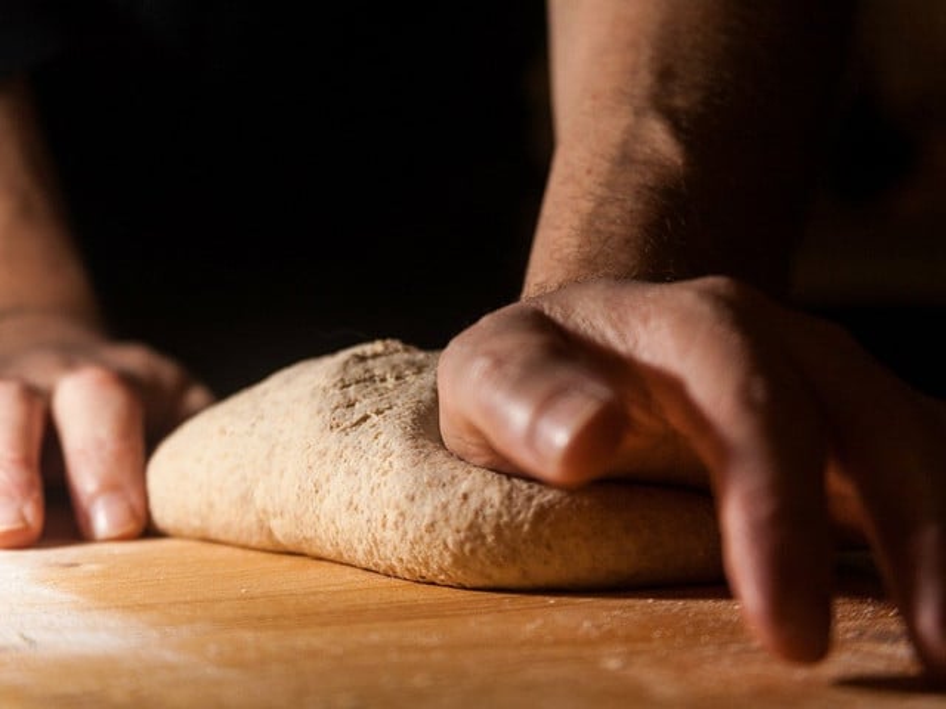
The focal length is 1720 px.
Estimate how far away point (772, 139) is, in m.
0.516
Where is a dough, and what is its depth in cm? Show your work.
Position in the image: (405, 491)
Edge pixels: (170, 437), (716, 557)
Size in pixels = sqrt((716 - 170)^2 + (557 - 437)^2) = 559 px
Physical size ≈ 13.5 cm
Depth = focal length * physical size / size in pixels = 1720 * 13.5 / 559 = 41.5 cm
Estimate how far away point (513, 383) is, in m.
0.313
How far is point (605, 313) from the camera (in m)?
0.334
